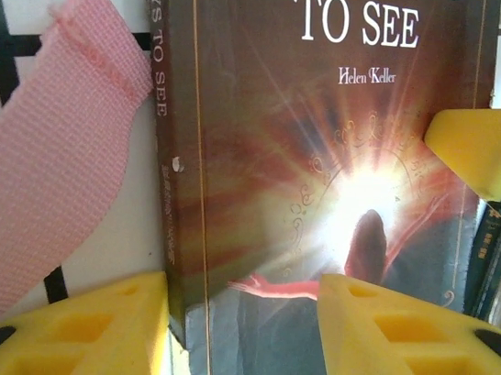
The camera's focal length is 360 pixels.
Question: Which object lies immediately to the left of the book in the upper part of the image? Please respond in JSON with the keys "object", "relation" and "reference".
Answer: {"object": "pink fabric strip", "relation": "to the left of", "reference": "book"}

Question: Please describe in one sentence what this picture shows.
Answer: A dark brown book by Helen Keller, whose cover shows a figure with outstretched arms before a bright light, lies beside a strip of pink fabric, with yellow gripper parts visible at the edges of the view.

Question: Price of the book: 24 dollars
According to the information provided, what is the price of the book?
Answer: The price of the book is 24 dollars.

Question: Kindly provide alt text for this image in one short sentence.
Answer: A robot gripper's view of a Helen Keller book beside a pink fabric strip.

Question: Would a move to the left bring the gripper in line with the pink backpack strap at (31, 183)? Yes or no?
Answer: Yes.

